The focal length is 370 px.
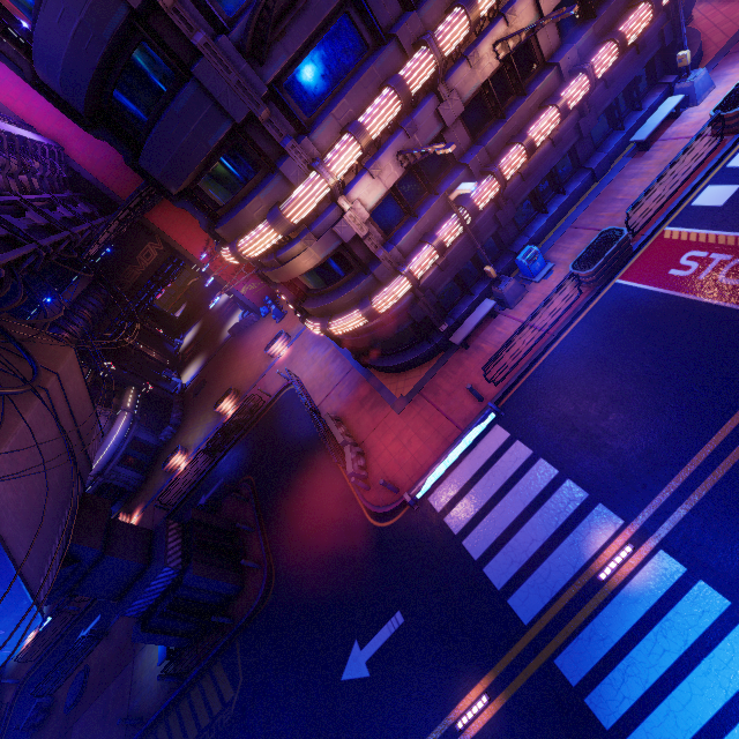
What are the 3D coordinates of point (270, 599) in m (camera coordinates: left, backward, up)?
(4.27, -15.98, -9.97)

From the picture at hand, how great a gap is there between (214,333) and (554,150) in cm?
3998

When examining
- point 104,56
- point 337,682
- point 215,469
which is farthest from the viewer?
point 215,469

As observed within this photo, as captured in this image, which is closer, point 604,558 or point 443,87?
point 604,558

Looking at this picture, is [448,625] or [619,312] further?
[619,312]

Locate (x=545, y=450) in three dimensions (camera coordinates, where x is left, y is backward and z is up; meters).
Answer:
(-5.71, -11.98, -2.64)

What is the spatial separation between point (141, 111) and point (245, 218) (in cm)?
399

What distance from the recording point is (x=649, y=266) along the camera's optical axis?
1322 centimetres

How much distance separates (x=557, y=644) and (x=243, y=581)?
13.8 meters

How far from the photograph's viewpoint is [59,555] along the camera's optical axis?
12820 millimetres

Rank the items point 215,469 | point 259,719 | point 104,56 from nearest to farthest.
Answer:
point 104,56
point 259,719
point 215,469

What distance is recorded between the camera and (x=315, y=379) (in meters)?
23.4

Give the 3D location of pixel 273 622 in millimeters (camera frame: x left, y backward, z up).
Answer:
(3971, -15219, -10439)

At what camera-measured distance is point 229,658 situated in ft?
51.4

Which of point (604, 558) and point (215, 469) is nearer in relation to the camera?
point (604, 558)

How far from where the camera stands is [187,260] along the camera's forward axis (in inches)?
1351

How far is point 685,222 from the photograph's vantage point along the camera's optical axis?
13266 millimetres

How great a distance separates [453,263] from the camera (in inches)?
617

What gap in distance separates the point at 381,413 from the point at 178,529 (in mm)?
11283

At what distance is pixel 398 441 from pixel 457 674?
313 inches

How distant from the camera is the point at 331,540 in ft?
51.2

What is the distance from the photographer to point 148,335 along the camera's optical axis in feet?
164

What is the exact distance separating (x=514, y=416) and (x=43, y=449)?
16.7 m
